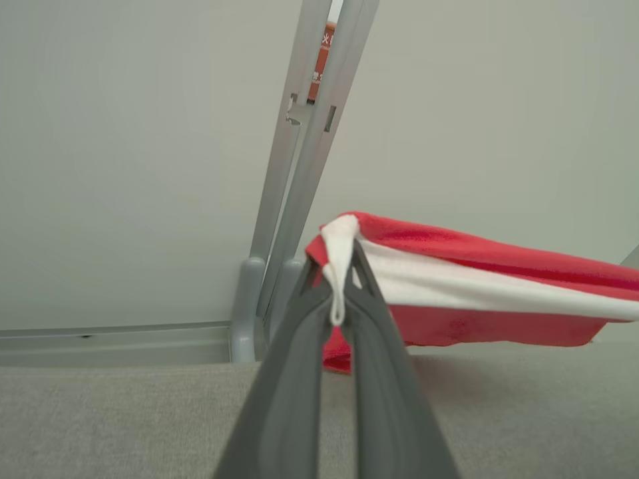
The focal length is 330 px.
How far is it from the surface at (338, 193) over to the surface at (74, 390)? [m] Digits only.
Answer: 0.368
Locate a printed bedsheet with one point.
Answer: No printed bedsheet in this image
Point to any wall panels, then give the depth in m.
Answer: (66, 165), 0.378 metres
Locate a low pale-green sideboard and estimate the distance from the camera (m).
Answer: Low pale-green sideboard not visible
